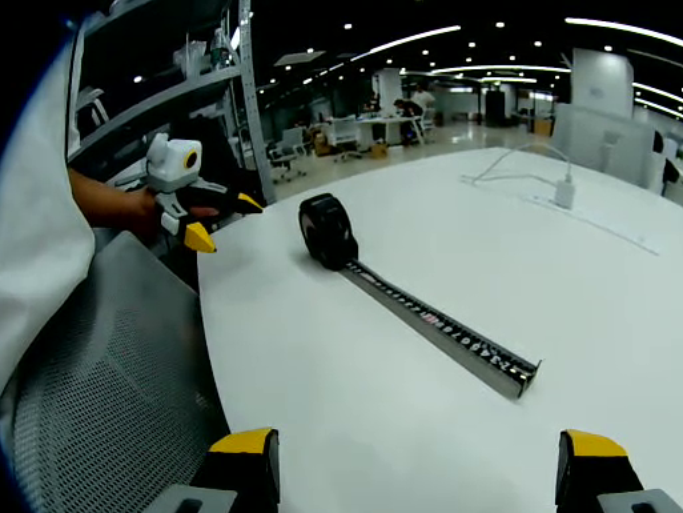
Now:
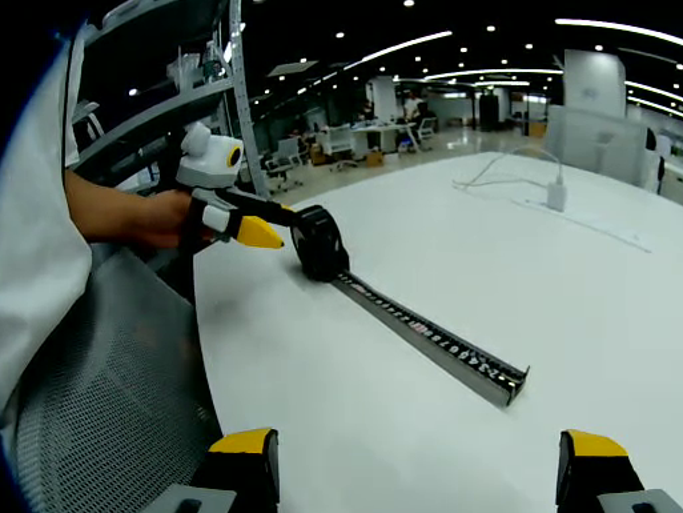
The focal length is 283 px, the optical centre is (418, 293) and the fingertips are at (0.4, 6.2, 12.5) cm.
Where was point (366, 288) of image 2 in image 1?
[376, 278]
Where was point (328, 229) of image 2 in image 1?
[338, 218]
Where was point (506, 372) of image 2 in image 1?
[518, 364]
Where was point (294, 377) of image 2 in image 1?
[302, 367]
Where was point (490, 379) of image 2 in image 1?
[502, 371]
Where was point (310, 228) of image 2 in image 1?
[320, 216]
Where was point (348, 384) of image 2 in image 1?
[357, 374]
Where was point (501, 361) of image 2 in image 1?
[512, 354]
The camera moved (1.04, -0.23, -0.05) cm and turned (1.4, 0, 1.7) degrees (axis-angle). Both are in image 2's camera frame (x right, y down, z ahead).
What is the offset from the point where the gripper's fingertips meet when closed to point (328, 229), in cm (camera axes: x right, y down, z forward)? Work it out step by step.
In image 1: (338, 218)
Lens distortion: small
Without the rotation = (338, 218) rotated by (-1.4, 0, -1.7) degrees = (336, 228)
Disparity in x = 336 - 328 = 8 px, too small to triangulate
Estimated depth ≈ 31.5 cm
Right of the camera ≈ -10.6 cm
Down from the camera ≈ -7.5 cm
Offset = (right, down, depth) - fingertips = (-10.6, -7.5, 31.5) - (0.4, 6.2, 12.5) = (-11.0, -13.7, 19.0) cm
Would the fingertips close on that exact spot? no
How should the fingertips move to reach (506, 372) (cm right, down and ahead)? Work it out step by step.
In image 1: (518, 364)
Lens distortion: too large to triangulate
Estimated depth ≈ 19.3 cm
Right of the camera ≈ 6.4 cm
Down from the camera ≈ 5.7 cm
Offset = (right, down, depth) - fingertips = (6.4, 5.7, 19.3) - (0.4, 6.2, 12.5) = (6.0, -0.5, 6.8) cm
Would the fingertips close on that exact spot? no
